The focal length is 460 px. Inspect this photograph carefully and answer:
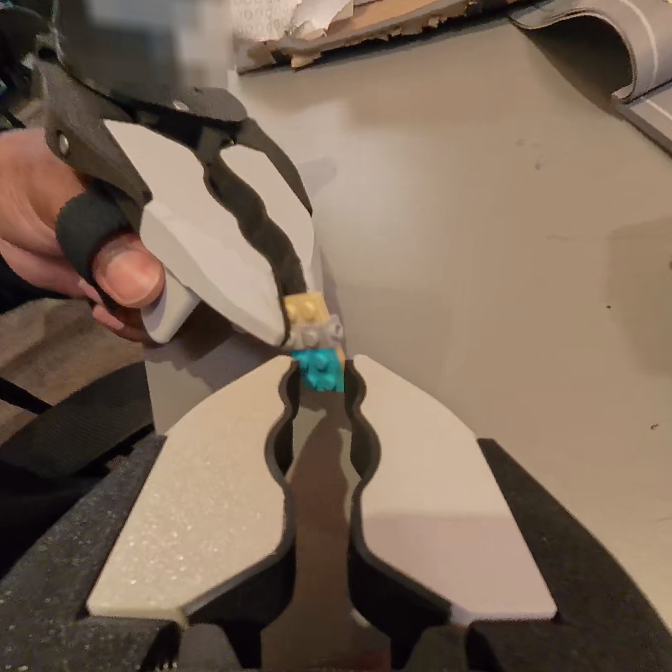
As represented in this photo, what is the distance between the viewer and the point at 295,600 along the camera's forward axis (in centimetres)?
15.3

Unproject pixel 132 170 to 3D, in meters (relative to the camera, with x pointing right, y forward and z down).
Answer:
(-0.063, 0.147, -0.049)

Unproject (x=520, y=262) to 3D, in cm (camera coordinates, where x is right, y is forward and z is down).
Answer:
(7.7, 20.1, -2.9)

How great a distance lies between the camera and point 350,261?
0.790 ft

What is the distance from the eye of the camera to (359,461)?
104 millimetres

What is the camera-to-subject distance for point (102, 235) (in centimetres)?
15.5

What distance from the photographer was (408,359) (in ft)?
0.636

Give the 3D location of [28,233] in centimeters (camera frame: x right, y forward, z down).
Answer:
(-12.8, 19.3, -4.1)

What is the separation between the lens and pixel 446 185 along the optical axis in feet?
0.803

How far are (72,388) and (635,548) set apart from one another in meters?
1.958

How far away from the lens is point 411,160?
267 mm

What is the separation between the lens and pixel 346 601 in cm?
14.7

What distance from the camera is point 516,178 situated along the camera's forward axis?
0.228 m
